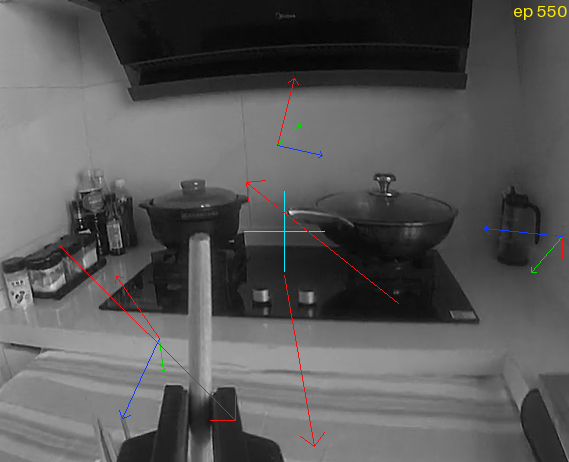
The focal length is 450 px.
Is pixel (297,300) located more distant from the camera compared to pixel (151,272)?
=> no
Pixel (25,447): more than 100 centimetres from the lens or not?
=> no
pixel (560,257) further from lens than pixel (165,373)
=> yes
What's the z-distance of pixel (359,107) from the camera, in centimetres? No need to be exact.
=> 117 centimetres
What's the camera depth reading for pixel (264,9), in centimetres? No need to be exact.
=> 96 centimetres
